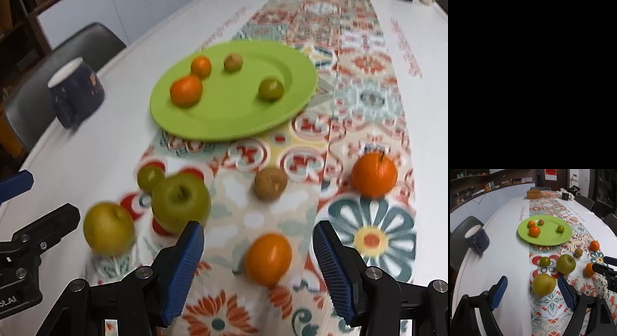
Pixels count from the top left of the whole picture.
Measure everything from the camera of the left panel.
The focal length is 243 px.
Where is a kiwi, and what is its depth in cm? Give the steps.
Position in the image: (269, 183)
Opposite edges: (269, 201), (271, 166)
Span in pixels = sqrt((271 - 269)^2 + (201 - 166)^2) = 35 px
Actual span ≈ 2.9 cm
Distance = focal length * actual span / span in pixels = 243 * 2.9 / 35 = 20.1 cm
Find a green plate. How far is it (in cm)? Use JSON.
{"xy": [216, 122], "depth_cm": 26.2}
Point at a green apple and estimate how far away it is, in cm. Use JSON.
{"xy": [181, 202], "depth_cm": 17.0}
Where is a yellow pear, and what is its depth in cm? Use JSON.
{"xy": [108, 227], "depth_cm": 16.2}
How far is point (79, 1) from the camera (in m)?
0.64
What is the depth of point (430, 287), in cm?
6.2
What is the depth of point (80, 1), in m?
0.64
